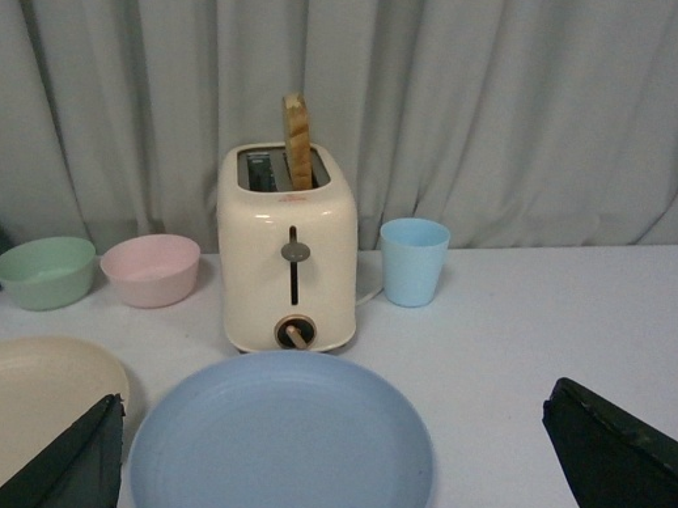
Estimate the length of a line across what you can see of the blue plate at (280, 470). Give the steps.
True span ≈ 22.6 cm
Opposite edges: (130, 470), (432, 470)
Span in pixels = 432 - 130 = 302 px
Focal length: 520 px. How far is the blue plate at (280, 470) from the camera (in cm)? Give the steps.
Depth = focal length × true span / span in pixels = 520 × 22.6 / 302 = 38.9 cm
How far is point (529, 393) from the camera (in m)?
0.481
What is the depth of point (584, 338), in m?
0.550
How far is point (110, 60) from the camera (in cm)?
57.1
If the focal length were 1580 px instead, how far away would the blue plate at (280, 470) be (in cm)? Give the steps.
Depth = focal length × true span / span in pixels = 1580 × 22.6 / 302 = 118.2 cm
